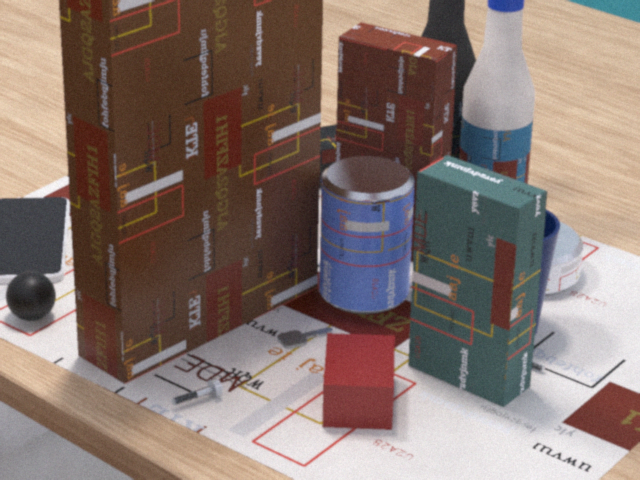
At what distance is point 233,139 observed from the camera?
137.3 cm

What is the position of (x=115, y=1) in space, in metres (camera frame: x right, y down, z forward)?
(-0.139, -0.162, 1.237)

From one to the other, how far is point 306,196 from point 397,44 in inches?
5.75

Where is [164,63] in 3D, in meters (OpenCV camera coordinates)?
(-0.110, -0.125, 1.292)

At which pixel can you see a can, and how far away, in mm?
(366,234), 1439 mm

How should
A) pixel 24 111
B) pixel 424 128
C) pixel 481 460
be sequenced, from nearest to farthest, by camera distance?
pixel 481 460, pixel 424 128, pixel 24 111

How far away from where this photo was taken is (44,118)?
5.887 ft

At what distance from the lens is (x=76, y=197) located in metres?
1.342

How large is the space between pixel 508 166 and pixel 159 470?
0.427 meters

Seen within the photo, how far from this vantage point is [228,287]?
1.430 m

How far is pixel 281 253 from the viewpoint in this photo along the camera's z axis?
1463 millimetres

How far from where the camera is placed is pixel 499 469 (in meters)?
1.296

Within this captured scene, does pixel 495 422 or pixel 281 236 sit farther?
pixel 281 236

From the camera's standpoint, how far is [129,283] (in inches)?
53.00

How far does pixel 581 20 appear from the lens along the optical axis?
204.4 cm

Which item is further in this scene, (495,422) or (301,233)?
(301,233)

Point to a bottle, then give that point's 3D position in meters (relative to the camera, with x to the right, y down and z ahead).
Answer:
(499,97), at (0.148, -0.118, 1.507)

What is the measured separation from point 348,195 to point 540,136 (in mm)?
405

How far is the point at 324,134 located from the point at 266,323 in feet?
0.906
